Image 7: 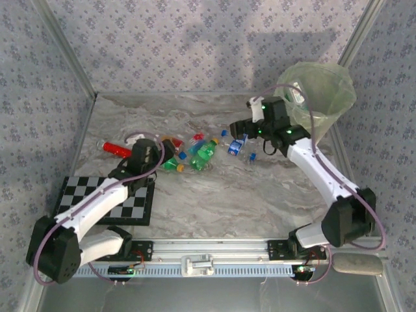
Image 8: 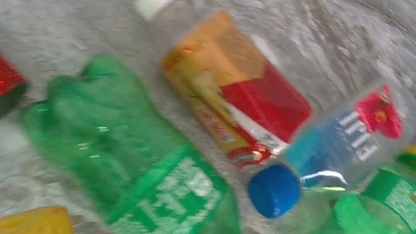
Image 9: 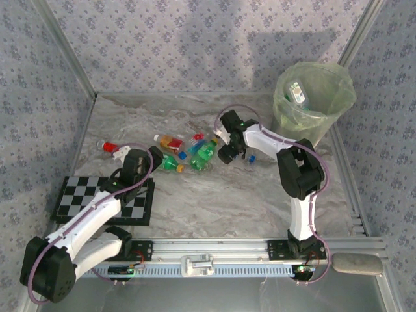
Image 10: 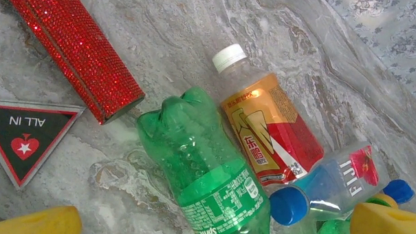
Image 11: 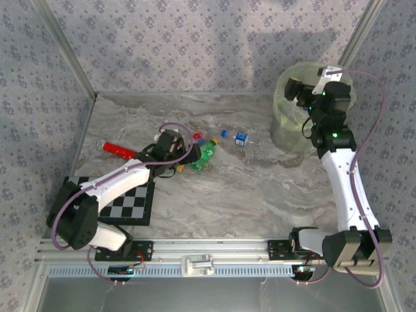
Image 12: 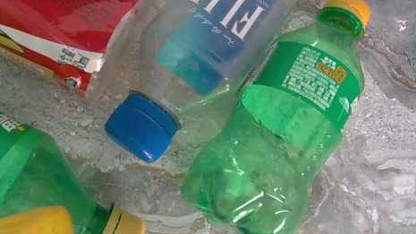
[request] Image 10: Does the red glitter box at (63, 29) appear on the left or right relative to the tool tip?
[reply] Left.
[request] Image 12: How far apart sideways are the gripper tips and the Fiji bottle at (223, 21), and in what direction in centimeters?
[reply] 1.1cm to the left.
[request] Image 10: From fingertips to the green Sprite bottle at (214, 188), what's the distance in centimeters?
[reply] 8.8cm.
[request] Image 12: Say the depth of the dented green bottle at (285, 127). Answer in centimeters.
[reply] 16.8cm.
